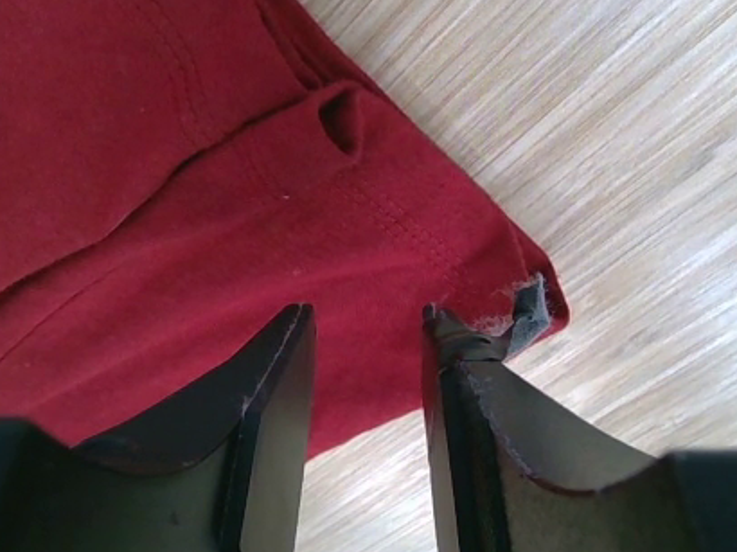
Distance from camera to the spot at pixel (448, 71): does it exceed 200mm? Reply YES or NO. NO
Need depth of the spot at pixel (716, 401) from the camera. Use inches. 8.9in
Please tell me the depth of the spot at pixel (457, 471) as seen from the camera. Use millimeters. 95mm
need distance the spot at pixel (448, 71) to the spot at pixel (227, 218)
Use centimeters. 6.2cm
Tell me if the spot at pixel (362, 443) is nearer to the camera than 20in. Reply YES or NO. YES
